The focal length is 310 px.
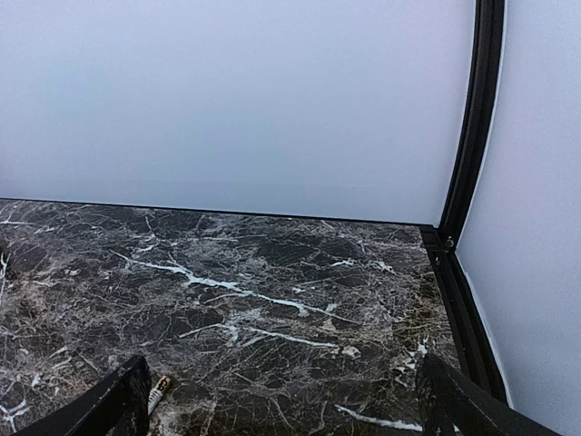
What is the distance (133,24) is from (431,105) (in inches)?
17.41

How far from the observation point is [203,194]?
49.4 centimetres

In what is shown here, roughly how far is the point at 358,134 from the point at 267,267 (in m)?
0.216

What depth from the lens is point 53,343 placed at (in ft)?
0.806

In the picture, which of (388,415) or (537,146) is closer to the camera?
(388,415)

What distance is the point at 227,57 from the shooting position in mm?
378

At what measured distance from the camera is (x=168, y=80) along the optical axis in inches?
15.88

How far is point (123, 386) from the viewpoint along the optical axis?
0.075 meters

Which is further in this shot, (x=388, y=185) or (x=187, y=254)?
(x=388, y=185)

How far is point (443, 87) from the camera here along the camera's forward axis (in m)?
0.355

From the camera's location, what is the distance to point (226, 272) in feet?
1.156

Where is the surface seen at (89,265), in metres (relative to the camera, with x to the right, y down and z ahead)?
(-0.256, 0.062, 0.356)

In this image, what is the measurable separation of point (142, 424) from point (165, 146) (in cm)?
44.0

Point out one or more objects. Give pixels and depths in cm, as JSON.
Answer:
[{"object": "small slim cylinder", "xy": [159, 392], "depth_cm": 21.4}]

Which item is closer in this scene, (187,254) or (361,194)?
(187,254)

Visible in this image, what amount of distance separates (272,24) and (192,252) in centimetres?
31.3

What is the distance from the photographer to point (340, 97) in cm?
38.7

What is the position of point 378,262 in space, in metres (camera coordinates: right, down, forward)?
(0.115, 0.053, 0.360)
